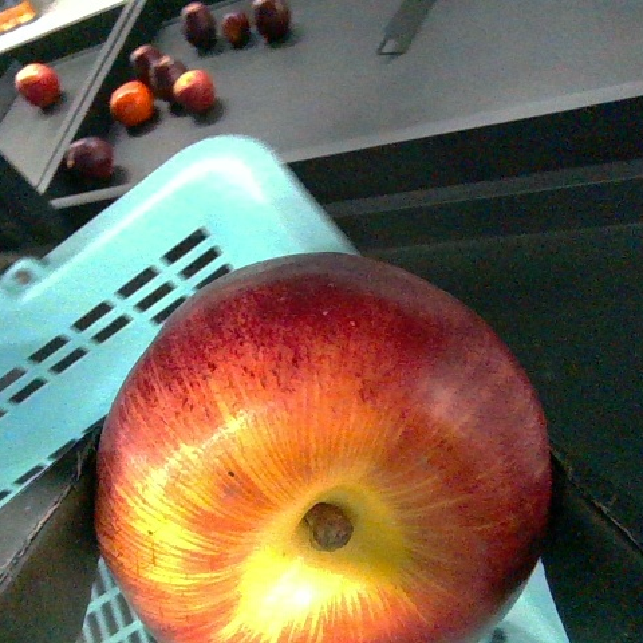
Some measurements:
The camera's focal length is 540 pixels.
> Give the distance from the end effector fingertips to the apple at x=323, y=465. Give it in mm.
~34 mm
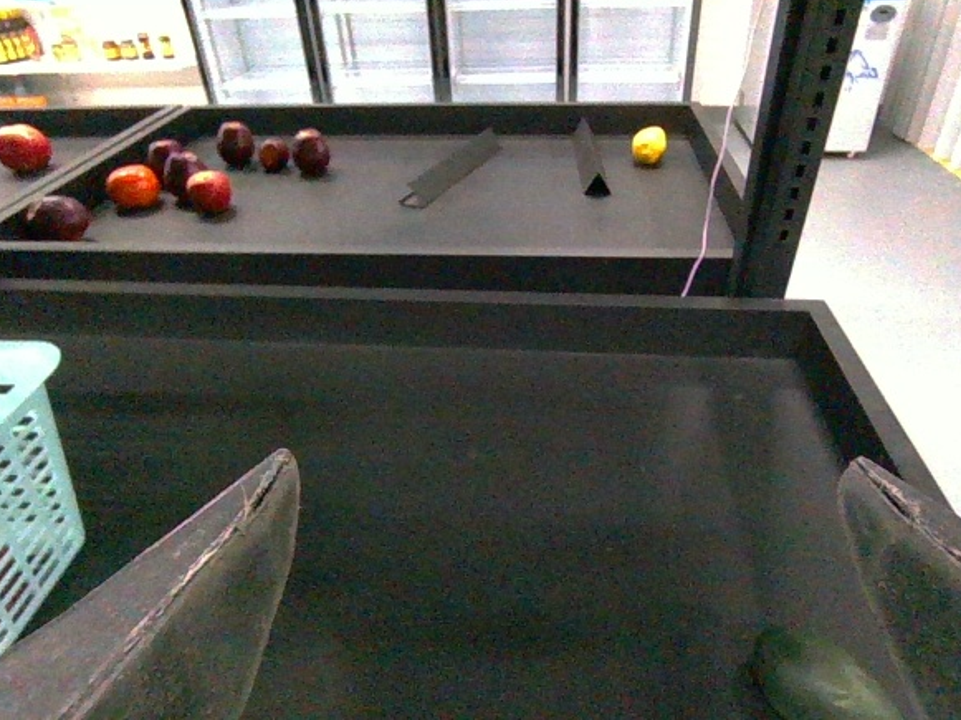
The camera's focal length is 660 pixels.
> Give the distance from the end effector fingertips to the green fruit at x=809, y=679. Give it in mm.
~425 mm
